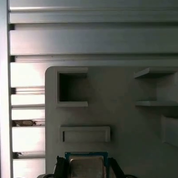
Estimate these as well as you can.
How long is the raised rectangular block near (84, 133), as best you can tell in millimeters? Answer in JSON.

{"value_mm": 57}

Teleop here, how wide is the raised rectangular block near (84, 133) so I can set the jaws in millimeters? Answer in JSON.

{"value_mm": 19}

camera to the slatted counter near (110, 34) distance pls
Report lengths in millimeters. Answer in JSON.

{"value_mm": 217}

